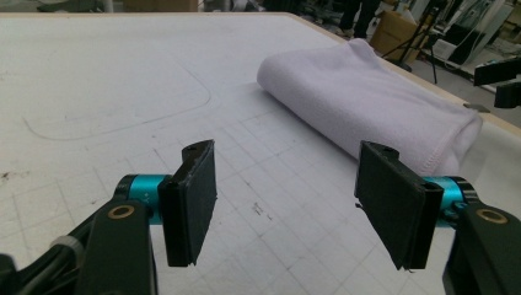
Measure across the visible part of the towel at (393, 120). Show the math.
Real size ≈ 18.0 cm
Edges: (287, 53), (458, 161)
Size in pixels = √((458 - 287)² + (161 - 53)²) = 202 px
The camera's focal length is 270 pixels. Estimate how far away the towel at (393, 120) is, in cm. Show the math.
Depth = focal length × real size / size in pixels = 270 × 18.0 / 202 = 24.1 cm
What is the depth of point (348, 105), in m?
0.227
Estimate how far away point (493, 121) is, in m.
0.414
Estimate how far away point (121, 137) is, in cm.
19.3
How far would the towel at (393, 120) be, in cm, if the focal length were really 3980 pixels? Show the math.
Depth = focal length × real size / size in pixels = 3980 × 18.0 / 202 = 354.7 cm
